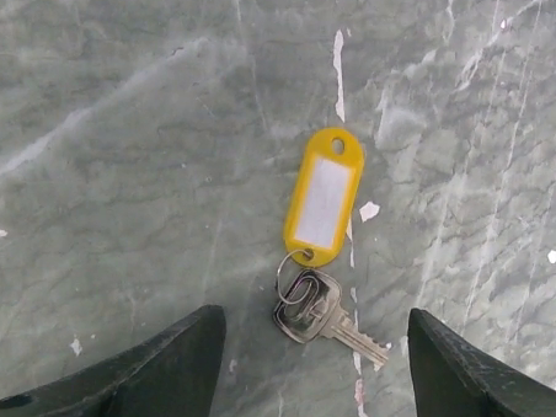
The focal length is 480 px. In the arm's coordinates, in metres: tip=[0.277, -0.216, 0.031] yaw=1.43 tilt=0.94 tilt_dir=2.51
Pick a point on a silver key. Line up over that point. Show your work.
Silver key: at (324, 311)
Where the gripper would land: (302, 309)
Gap right in the picture ≈ 0.008 m
Gap up in the picture ≈ -0.001 m
Picture right, in the arm's axes = (cos(yaw), sin(yaw)) = (cos(1.43), sin(1.43)) = (0.140, 0.990)
Picture up, in the arm's axes = (-sin(yaw), cos(yaw)) = (-0.990, 0.140)
Move = gap right * picture right + gap up * picture up = 0.008 * (0.140, 0.990) + (-0.001) * (-0.990, 0.140) = (0.002, 0.008) m
New position = tip + move = (0.277, -0.216) + (0.002, 0.008) = (0.279, -0.208) m
Length of the move = sqrt(0.002^2 + 0.008^2) = 0.008 m
Lined up before the move (within 0.02 m)? 0.008 < 0.02, so yes
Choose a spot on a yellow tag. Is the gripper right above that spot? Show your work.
Yellow tag: at (324, 196)
Where the gripper would land: (302, 309)
Gap right in the picture ≈ 0.006 m
Gap up in the picture ≈ 0.040 m
Picture right, in the arm's axes = (cos(yaw), sin(yaw)) = (cos(1.43), sin(1.43)) = (0.140, 0.990)
Picture up, in the arm's axes = (-sin(yaw), cos(yaw)) = (-0.990, 0.140)
Move = gap right * picture right + gap up * picture up = 0.006 * (0.140, 0.990) + 0.040 * (-0.990, 0.140) = (-0.039, 0.012) m
New position = tip + move = (0.277, -0.216) + (-0.039, 0.012) = (0.238, -0.204) m
Length of the move = sqrt((-0.039)^2 + 0.012^2) = 0.041 m
Lined up (within 0.02 m)? 0.041 >= 0.02, so no
